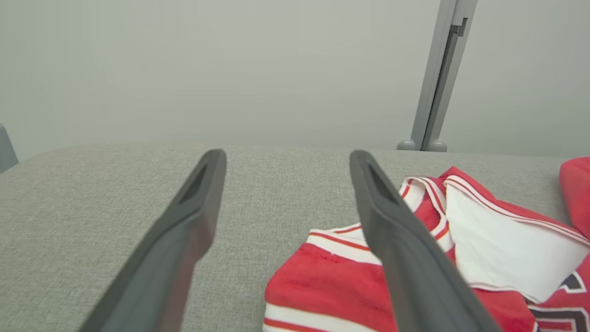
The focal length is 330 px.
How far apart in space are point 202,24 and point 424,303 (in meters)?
0.638

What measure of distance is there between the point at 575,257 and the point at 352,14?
1.613 feet

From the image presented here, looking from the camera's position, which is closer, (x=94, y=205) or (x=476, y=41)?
(x=94, y=205)

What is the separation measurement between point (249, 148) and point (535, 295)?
12.49 inches

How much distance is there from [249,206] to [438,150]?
54.6 cm

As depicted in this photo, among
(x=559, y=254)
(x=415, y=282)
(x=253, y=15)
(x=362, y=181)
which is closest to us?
(x=415, y=282)

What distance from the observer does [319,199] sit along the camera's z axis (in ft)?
1.027

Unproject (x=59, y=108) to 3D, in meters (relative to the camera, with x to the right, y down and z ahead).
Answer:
(-0.517, -0.125, 0.699)

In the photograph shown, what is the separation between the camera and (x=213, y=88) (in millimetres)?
661

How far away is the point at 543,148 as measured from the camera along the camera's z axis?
702mm

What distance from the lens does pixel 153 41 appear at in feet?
2.011

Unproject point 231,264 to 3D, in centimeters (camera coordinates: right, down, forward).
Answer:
(-4.6, 7.3, 24.4)

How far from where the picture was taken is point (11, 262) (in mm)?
246

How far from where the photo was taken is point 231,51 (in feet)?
2.027

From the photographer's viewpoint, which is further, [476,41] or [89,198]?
[476,41]

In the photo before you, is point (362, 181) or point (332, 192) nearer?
point (362, 181)

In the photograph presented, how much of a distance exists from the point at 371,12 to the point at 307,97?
20.2 cm

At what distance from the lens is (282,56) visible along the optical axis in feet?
2.031

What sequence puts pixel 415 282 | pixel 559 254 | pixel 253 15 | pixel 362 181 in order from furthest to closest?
pixel 253 15 → pixel 559 254 → pixel 362 181 → pixel 415 282

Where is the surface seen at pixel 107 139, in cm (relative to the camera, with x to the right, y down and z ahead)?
(-42.7, -5.9, 73.6)

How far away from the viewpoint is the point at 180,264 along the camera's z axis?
7.2 centimetres

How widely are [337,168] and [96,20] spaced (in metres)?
0.563

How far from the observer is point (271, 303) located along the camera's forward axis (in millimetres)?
198
